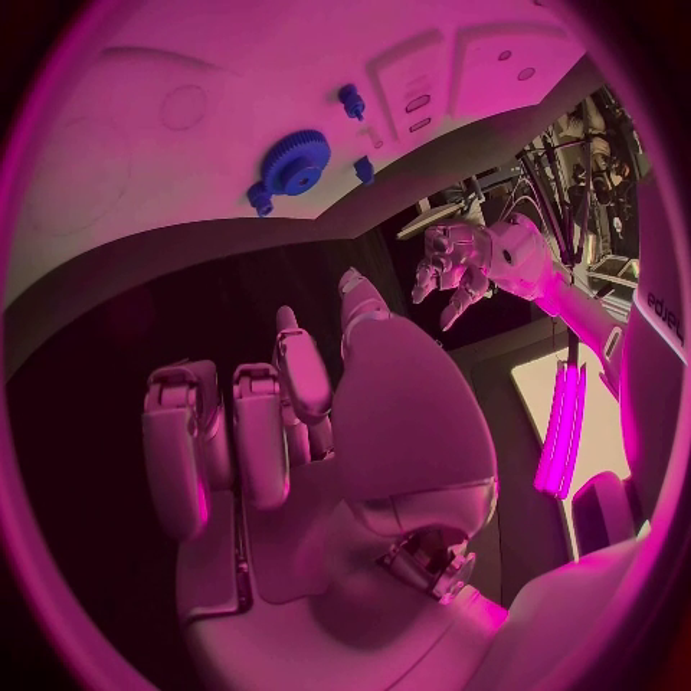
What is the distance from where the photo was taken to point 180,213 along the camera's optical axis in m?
0.106

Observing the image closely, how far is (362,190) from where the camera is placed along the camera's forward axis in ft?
0.934

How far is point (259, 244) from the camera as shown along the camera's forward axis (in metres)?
0.284

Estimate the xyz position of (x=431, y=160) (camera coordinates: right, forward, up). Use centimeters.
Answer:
(15.6, 25.2, 25.2)

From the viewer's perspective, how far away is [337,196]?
10.01 inches

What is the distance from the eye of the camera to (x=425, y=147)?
200mm

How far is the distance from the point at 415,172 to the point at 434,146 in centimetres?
8.4

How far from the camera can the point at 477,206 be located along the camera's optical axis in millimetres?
1066

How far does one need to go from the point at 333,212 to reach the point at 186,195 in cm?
27.4

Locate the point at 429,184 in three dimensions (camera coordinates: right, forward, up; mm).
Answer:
(226, 393, 322)

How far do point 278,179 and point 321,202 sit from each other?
135 mm

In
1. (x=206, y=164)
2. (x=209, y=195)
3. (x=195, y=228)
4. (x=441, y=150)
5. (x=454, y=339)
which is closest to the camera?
(x=206, y=164)

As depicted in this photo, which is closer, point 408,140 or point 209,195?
point 209,195

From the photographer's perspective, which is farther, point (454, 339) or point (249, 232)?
point (454, 339)

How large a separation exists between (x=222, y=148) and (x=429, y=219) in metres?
1.532

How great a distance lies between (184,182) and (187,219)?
0.041 m

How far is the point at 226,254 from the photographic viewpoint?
24.3 centimetres

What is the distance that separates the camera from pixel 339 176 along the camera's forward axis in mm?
200

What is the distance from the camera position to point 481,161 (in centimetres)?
31.4

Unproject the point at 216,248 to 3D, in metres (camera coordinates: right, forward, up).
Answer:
(-0.160, 0.211, 0.101)

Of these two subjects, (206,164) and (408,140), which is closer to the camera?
(206,164)

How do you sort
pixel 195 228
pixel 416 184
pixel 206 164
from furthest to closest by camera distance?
1. pixel 416 184
2. pixel 195 228
3. pixel 206 164

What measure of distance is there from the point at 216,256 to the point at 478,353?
3.078 metres
